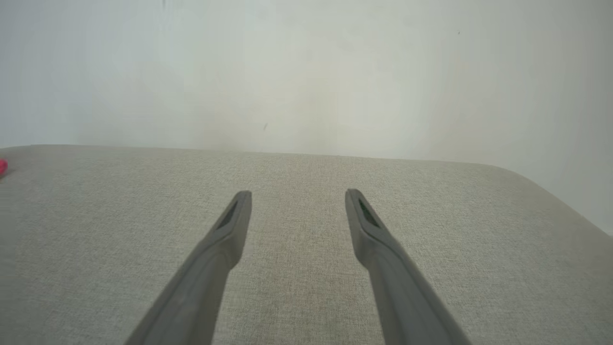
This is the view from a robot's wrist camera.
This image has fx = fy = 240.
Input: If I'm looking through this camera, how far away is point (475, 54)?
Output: 42.9 centimeters
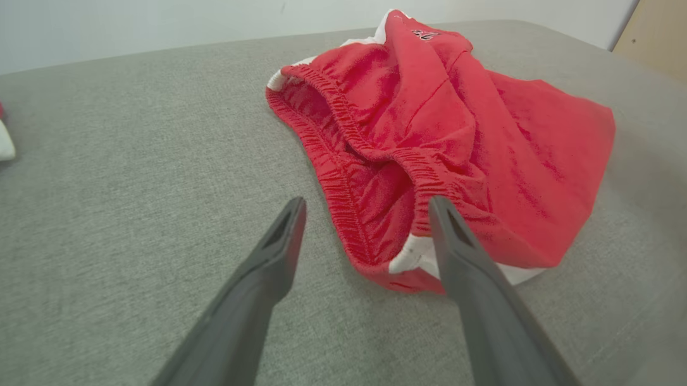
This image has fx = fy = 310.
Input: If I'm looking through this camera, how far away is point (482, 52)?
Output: 39.9 centimeters
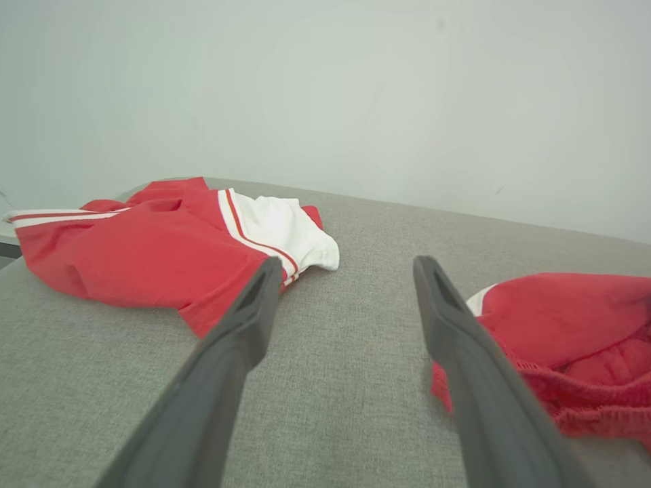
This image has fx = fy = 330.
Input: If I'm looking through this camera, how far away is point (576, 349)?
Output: 19.7 centimeters
